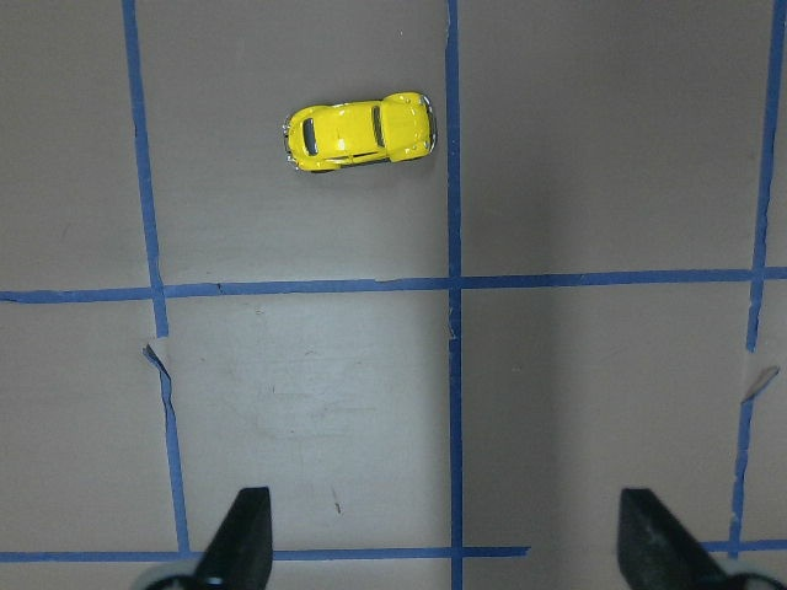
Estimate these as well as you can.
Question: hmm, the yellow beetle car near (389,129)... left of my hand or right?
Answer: Left, as far as I can tell.

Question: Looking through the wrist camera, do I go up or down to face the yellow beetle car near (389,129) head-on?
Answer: That's a move up.

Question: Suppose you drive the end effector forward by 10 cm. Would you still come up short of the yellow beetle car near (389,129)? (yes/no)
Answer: Yes.

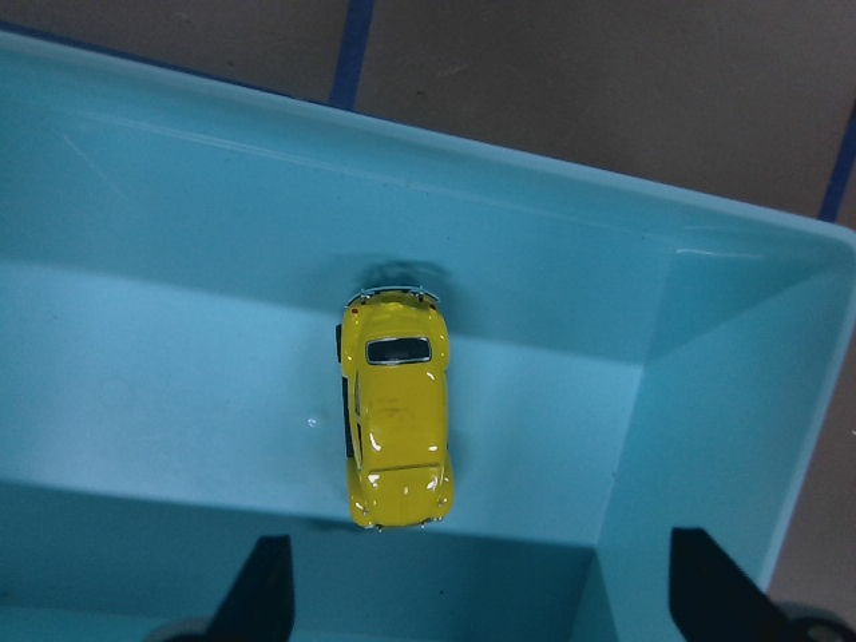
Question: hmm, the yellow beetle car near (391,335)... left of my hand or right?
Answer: Left, as far as I can tell.

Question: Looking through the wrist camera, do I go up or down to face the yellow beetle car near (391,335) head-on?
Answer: That's a move up.

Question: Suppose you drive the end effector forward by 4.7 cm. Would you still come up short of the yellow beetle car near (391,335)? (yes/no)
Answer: Yes.

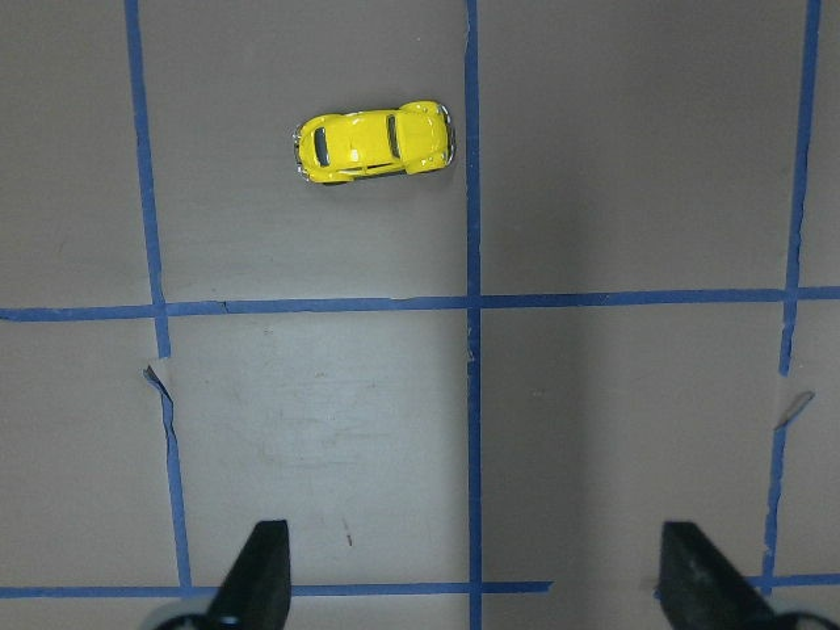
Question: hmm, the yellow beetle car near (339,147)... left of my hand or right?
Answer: Left, as far as I can tell.

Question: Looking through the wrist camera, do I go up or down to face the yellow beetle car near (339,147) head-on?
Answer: That's a move up.

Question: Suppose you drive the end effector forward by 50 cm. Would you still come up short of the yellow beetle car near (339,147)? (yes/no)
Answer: No.

